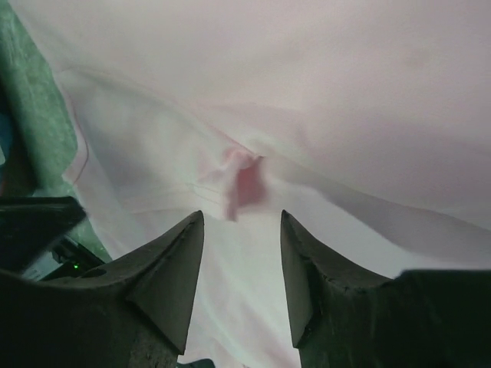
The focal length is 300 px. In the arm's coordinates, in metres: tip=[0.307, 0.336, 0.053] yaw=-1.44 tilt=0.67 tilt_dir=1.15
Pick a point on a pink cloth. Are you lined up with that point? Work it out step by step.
Pink cloth: pixel (338, 113)
Where the gripper would land if lowered straight down: (277, 188)
Gap right in the picture ≈ 0.030 m
Gap up in the picture ≈ 0.051 m
Picture right, in the arm's axes = (cos(yaw), sin(yaw)) = (cos(-1.44), sin(-1.44)) = (0.130, -0.991)
Picture up, in the arm's axes = (-sin(yaw), cos(yaw)) = (0.991, 0.130)
Move = gap right · picture right + gap up · picture up = 0.030 · (0.130, -0.991) + 0.051 · (0.991, 0.130) = (0.054, -0.023) m
New position = tip + move = (0.307, 0.336) + (0.054, -0.023) = (0.361, 0.313) m
Length of the move = √(0.054² + (-0.023)²) = 0.059 m
Lined up (within 0.02 m)? 0.059 ≥ 0.02, so no
